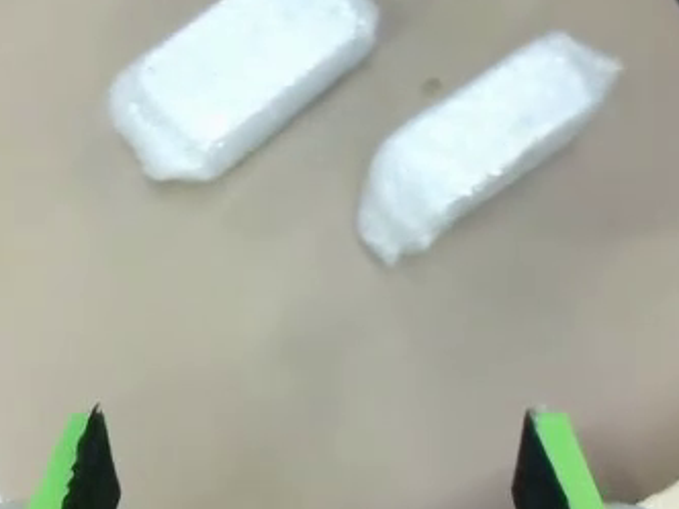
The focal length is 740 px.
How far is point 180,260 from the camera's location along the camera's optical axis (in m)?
0.447

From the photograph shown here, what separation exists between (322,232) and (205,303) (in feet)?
0.277

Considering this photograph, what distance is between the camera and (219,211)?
457mm

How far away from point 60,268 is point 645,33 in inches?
18.07

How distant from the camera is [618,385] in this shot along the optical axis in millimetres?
459

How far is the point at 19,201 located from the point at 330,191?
200 mm

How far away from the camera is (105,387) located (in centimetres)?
42.3

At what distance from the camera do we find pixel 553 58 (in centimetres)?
42.2

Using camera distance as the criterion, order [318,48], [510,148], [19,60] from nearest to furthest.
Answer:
1. [510,148]
2. [318,48]
3. [19,60]

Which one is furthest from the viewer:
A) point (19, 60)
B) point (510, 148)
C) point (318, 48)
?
point (19, 60)

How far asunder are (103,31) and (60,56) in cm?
3.5

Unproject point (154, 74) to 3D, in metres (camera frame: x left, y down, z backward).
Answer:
(0.108, -0.106, -0.419)

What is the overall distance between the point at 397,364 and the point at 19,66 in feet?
1.056

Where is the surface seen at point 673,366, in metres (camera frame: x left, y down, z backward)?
(-0.227, 0.077, -0.466)

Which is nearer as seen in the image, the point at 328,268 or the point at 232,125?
the point at 232,125

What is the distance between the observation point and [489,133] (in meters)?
0.406

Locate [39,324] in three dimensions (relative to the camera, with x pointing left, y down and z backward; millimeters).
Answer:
(182, 44, -427)

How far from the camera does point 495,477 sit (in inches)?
17.17

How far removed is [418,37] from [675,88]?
20.5 cm

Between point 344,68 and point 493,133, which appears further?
point 344,68

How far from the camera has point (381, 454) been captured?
43.2 centimetres

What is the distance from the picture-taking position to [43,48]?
47.1cm

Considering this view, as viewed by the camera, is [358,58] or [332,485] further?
[358,58]
